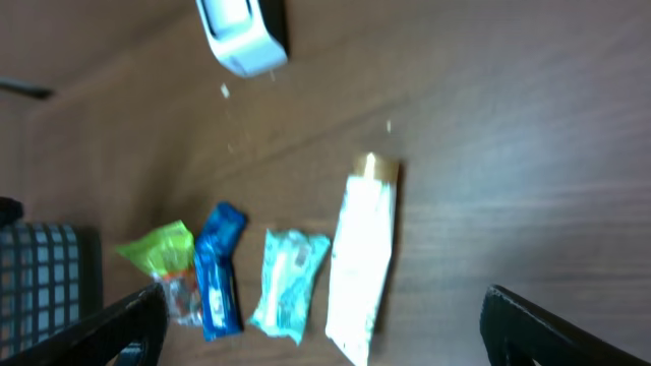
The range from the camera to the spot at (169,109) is 56.5 centimetres.
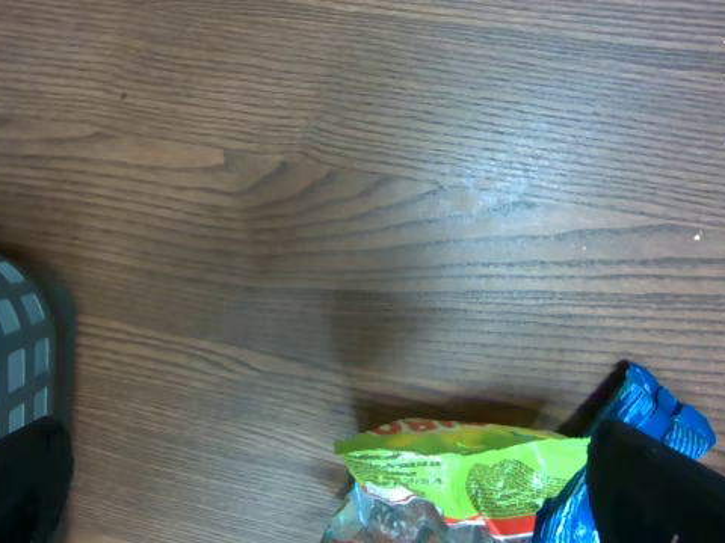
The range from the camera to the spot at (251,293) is 30.9 centimetres.
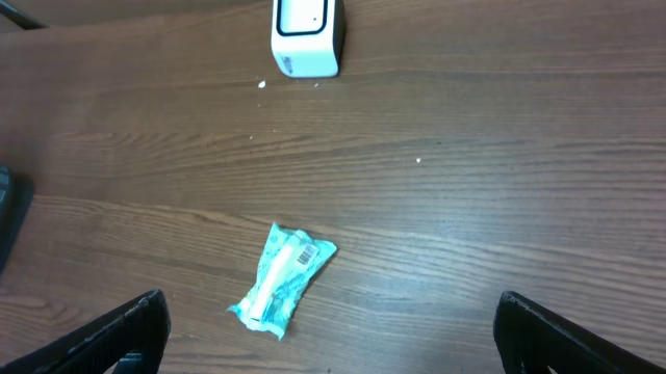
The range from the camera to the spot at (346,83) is 47.8 centimetres.
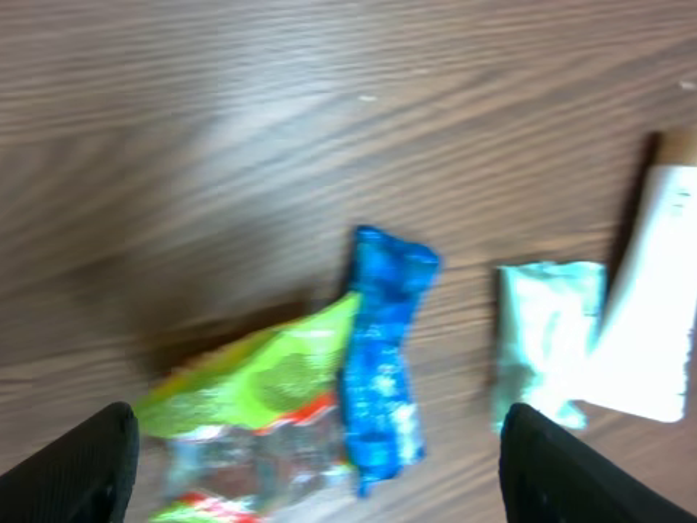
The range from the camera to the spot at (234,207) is 28.6 centimetres.
